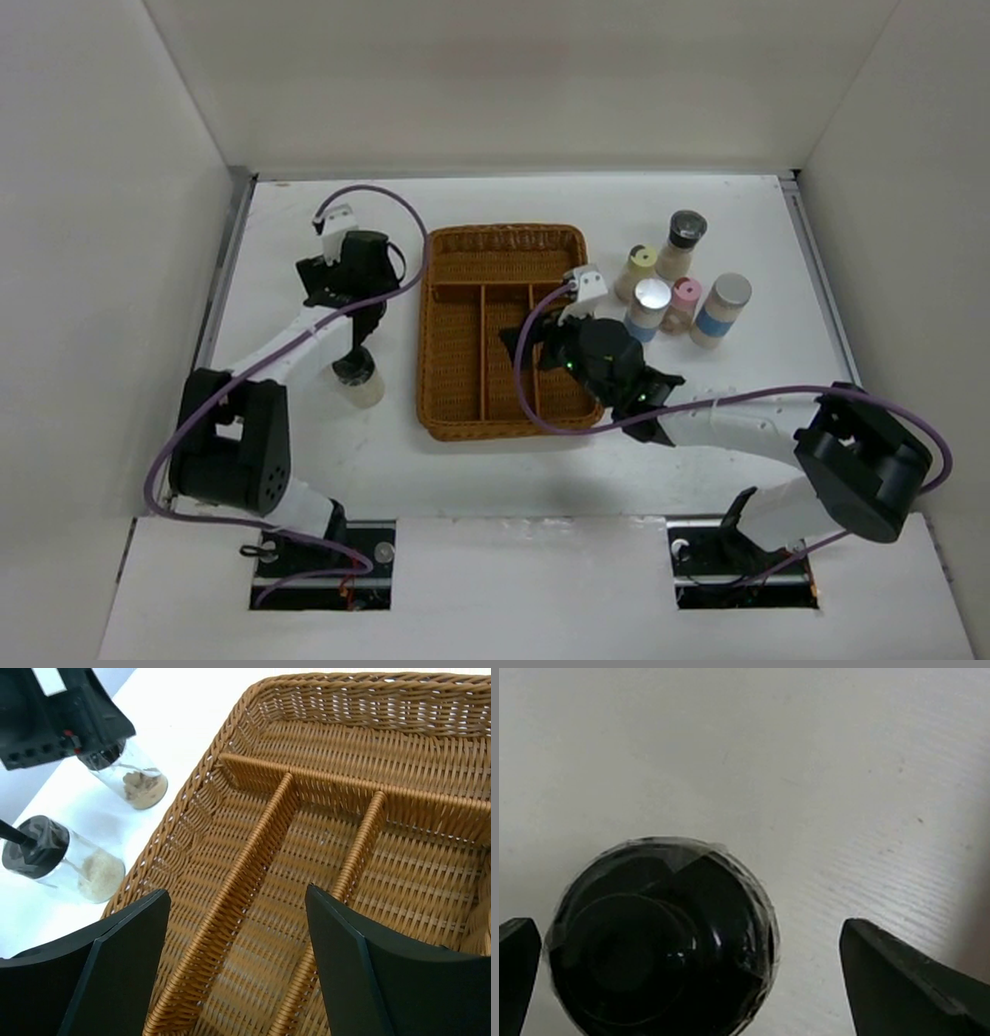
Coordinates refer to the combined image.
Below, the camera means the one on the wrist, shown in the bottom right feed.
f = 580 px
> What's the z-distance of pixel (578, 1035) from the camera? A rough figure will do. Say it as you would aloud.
twenty-four centimetres
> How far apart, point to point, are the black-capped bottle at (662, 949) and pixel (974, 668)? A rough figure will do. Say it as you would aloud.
twenty-two centimetres
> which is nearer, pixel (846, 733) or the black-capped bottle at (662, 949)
the black-capped bottle at (662, 949)
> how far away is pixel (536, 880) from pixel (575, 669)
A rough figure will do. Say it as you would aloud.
ten centimetres
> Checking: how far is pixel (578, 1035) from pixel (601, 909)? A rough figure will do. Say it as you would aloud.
fifteen centimetres
